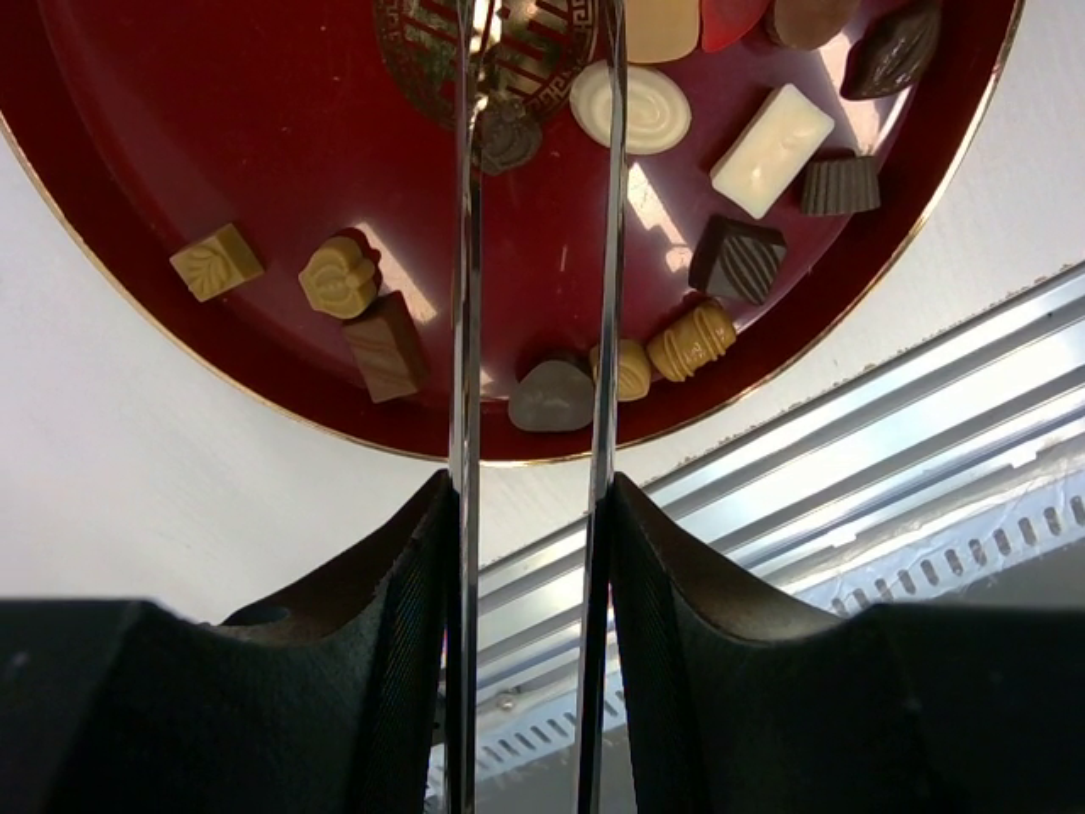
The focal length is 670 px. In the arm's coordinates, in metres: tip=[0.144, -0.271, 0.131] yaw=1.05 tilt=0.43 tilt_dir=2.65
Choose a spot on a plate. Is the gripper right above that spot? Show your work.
Plate: pixel (166, 122)
Spot straight below the gripper: (536, 326)
Gap right in the image ≈ -0.124 m
Gap up in the image ≈ 0.072 m
Image right, in the arm's axes = (cos(yaw), sin(yaw)) = (cos(1.05), sin(1.05)) = (0.498, 0.867)
Image up, in the arm's axes = (-sin(yaw), cos(yaw)) = (-0.867, 0.498)
Move = gap right × image right + gap up × image up = -0.124 × (0.498, 0.867) + 0.072 × (-0.867, 0.498) = (-0.124, -0.072) m
Target = tip + move = (0.144, -0.271) + (-0.124, -0.072) = (0.020, -0.343) m
Distance to move = √((-0.124)² + (-0.072)²) = 0.143 m
Lined up (within 0.02 m)? 0.143 ≥ 0.02, so no
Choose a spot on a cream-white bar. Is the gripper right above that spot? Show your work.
Cream-white bar: pixel (789, 128)
Spot straight below the gripper: (536, 326)
Gap right in the image ≈ 0.079 m
Gap up in the image ≈ 0.072 m
Image right, in the arm's axes = (cos(yaw), sin(yaw)) = (cos(1.05), sin(1.05)) = (0.498, 0.867)
Image up, in the arm's axes = (-sin(yaw), cos(yaw)) = (-0.867, 0.498)
Move = gap right × image right + gap up × image up = 0.079 × (0.498, 0.867) + 0.072 × (-0.867, 0.498) = (-0.023, 0.104) m
Target = tip + move = (0.144, -0.271) + (-0.023, 0.104) = (0.121, -0.167) m
Distance to move = √((-0.023)² + 0.104²) = 0.107 m
Lined up (within 0.02 m)? 0.107 ≥ 0.02, so no
